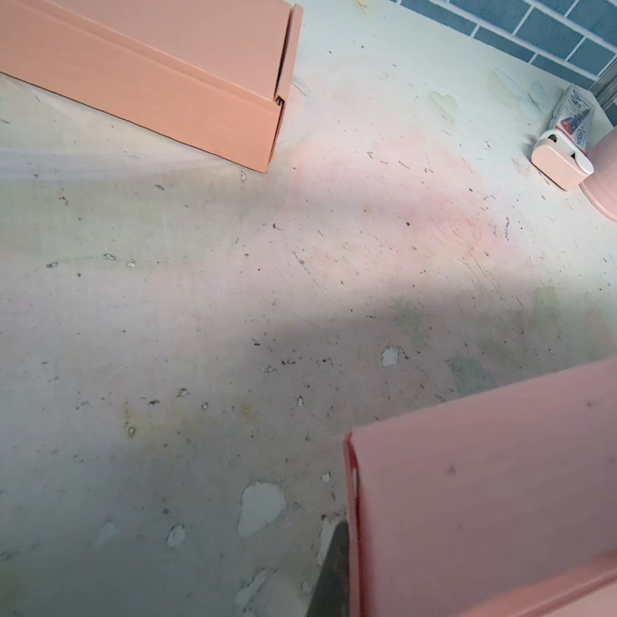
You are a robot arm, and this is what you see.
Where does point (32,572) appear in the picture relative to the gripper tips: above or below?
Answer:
below
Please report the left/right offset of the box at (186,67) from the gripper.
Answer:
left by 0.085 m
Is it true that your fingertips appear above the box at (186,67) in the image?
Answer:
no
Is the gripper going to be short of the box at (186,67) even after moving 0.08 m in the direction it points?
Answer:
yes
